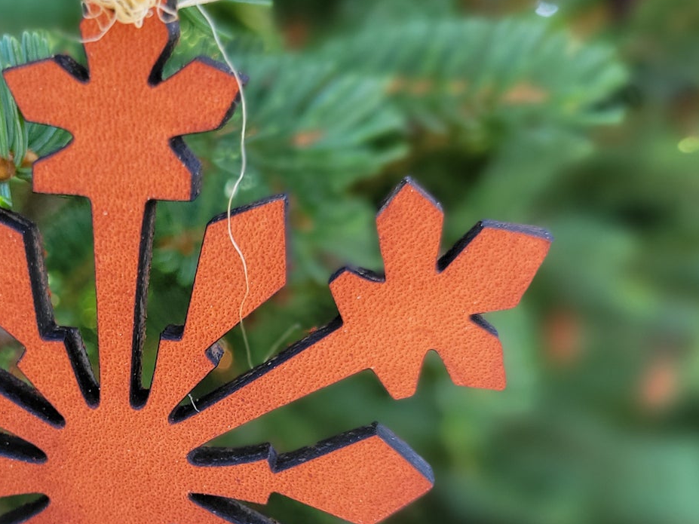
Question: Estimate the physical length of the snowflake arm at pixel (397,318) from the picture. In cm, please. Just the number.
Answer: 4.2

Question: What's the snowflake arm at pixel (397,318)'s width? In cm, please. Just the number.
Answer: 2.0

